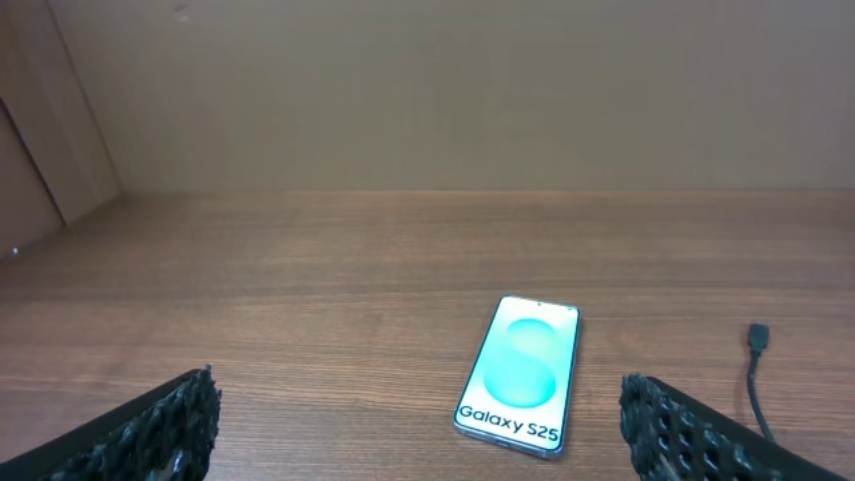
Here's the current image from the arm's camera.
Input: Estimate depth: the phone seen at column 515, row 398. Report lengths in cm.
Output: About 29.6 cm.
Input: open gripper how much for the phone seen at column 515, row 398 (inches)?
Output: About 2.7 in.
